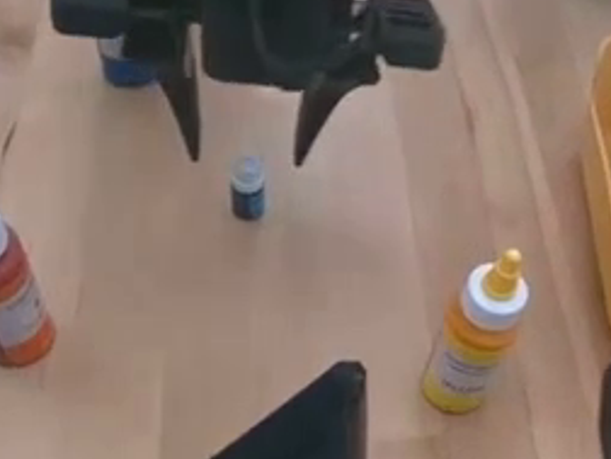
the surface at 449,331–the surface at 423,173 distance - 0.165m.
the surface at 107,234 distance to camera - 0.457m.
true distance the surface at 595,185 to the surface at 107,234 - 0.286m.
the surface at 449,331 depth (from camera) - 0.355m.
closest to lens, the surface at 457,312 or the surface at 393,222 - The surface at 457,312.
